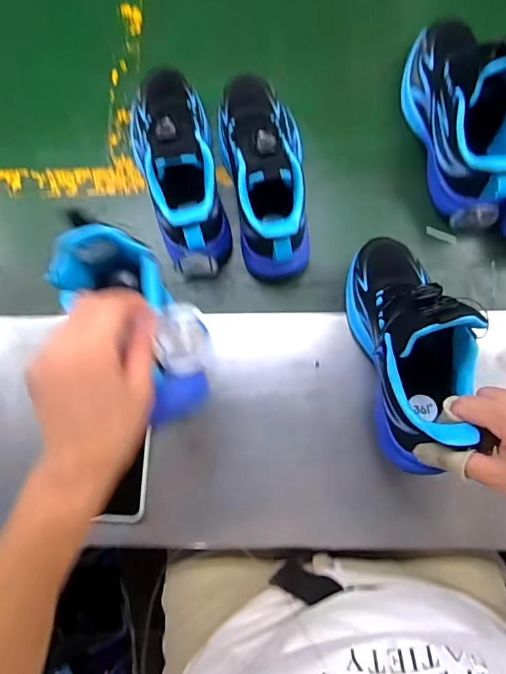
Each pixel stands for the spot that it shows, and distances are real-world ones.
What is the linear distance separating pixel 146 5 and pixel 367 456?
0.62m

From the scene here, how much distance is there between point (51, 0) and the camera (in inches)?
25.82

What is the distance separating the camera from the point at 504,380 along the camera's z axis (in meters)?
0.48

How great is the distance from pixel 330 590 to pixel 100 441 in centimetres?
26.3

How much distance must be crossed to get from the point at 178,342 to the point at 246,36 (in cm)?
47.6

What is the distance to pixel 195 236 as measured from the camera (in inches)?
17.73

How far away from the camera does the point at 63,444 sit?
0.27 meters

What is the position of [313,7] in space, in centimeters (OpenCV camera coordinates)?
(7.8, -43.1, 61.2)

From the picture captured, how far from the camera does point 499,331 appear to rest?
1.619ft

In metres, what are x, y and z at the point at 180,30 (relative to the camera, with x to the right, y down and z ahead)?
(-0.094, -0.396, 0.605)

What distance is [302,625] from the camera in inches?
14.50

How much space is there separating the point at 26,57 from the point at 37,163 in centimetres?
18.9

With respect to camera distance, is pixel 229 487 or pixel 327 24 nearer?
pixel 229 487

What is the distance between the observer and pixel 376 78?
59.2 cm

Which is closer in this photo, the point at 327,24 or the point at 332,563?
the point at 332,563

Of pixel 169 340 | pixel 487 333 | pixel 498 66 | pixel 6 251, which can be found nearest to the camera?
pixel 169 340

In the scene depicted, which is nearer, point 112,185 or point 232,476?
point 232,476

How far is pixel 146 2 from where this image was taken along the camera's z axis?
61.0cm

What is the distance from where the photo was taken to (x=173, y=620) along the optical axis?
501 mm

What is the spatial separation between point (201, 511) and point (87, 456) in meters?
0.27

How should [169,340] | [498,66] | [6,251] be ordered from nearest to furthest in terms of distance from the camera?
[169,340], [498,66], [6,251]

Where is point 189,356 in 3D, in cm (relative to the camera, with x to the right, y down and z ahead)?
(-4.8, 1.5, 35.2)

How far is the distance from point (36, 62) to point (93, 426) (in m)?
0.60
